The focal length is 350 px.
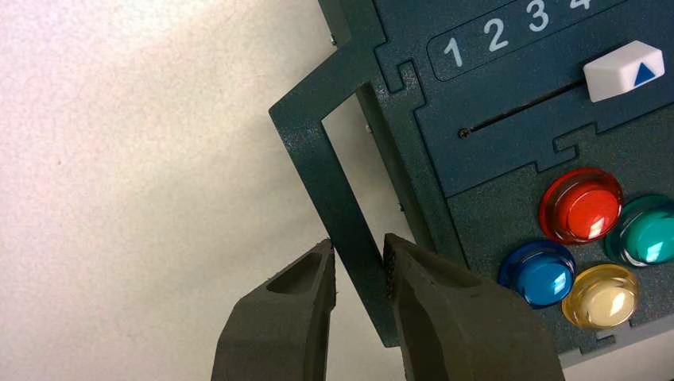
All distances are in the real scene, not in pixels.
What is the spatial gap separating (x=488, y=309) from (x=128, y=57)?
8.23 inches

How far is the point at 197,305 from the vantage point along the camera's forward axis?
0.24m

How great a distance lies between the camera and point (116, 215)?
216 mm

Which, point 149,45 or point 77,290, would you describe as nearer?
point 149,45

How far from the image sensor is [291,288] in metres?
0.09

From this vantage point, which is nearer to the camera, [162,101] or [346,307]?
[162,101]

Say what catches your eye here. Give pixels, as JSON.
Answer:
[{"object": "flat dark-teal plastic handle", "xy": [319, 171]}, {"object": "white squarish plastic knob", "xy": [623, 72]}]

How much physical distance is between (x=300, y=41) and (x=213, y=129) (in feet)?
0.23

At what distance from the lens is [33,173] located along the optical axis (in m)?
0.20

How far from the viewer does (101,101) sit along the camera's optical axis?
193 mm

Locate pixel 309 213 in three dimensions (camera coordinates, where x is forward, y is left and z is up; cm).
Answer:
(22.2, 1.7, -1.3)

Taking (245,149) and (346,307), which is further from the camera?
(346,307)

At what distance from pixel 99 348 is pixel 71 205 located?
111 mm

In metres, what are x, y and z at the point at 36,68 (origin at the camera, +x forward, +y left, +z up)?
(0.183, 0.161, 0.067)

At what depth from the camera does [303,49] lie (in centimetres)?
19.0

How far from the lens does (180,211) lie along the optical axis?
218mm

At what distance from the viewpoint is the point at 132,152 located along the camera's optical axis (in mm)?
204

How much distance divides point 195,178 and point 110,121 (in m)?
0.06
